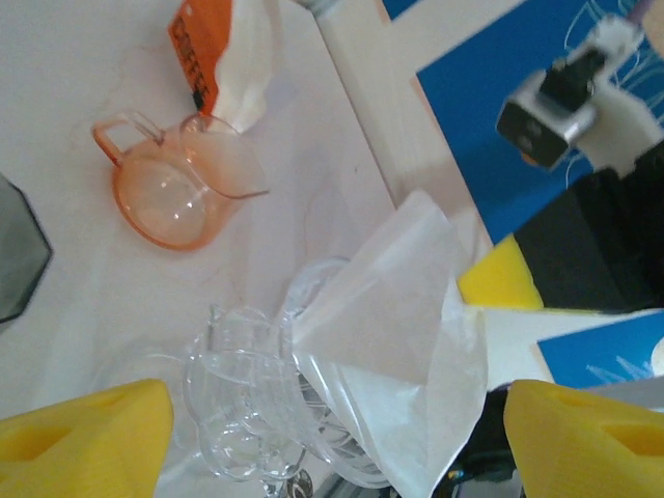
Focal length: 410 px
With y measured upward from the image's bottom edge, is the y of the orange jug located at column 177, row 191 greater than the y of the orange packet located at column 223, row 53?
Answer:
no
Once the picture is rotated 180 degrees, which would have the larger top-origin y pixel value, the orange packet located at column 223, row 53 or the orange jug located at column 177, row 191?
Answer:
the orange packet
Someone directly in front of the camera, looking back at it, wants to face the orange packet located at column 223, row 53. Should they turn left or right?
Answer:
right
